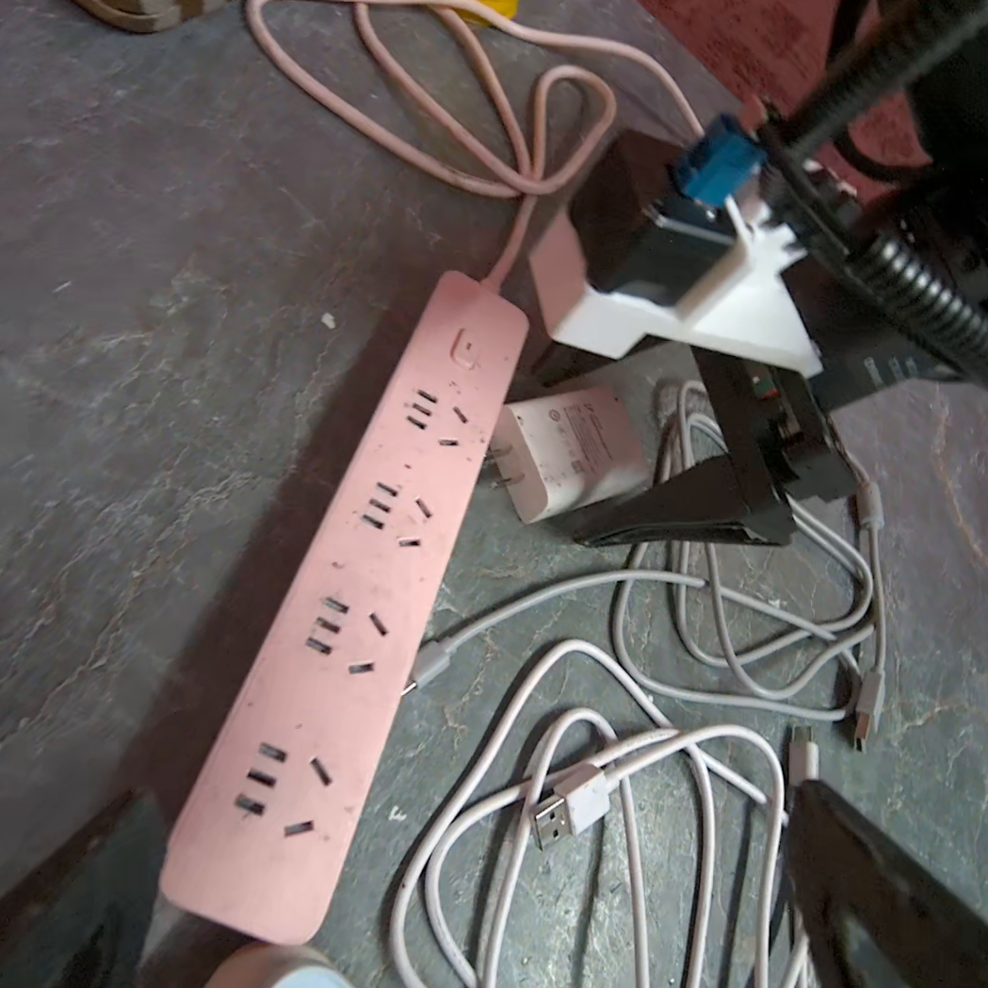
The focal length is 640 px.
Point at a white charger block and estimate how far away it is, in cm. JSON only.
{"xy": [570, 455], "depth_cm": 26.6}
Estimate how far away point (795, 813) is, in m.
0.09
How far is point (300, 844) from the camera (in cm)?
17.0
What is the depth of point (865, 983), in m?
0.08
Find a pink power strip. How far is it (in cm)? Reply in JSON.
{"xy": [268, 817], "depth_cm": 17.0}
